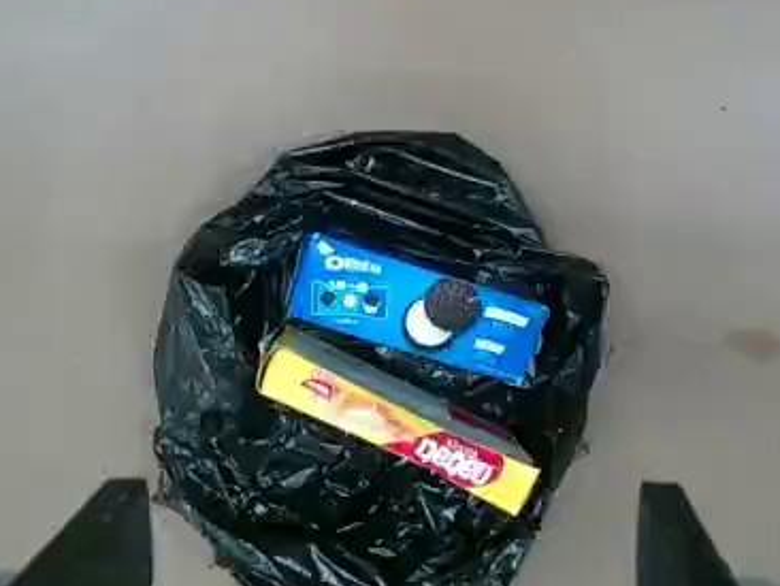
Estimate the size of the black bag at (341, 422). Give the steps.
Physical span ≈ 32.8 cm
Edge pixels: (215, 549), (536, 228)
Span in the image = √((536 − 215)² + (549 − 228)²) = 454 px
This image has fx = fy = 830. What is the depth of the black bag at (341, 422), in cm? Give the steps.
Depth = focal length × physical span / span in the image = 830 × 32.8 / 454 = 60.0 cm
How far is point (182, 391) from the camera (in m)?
0.590
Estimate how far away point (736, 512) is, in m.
0.695
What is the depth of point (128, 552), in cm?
13.5
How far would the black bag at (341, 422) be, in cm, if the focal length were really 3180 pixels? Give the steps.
Depth = focal length × physical span / span in the image = 3180 × 32.8 / 454 = 229.7 cm
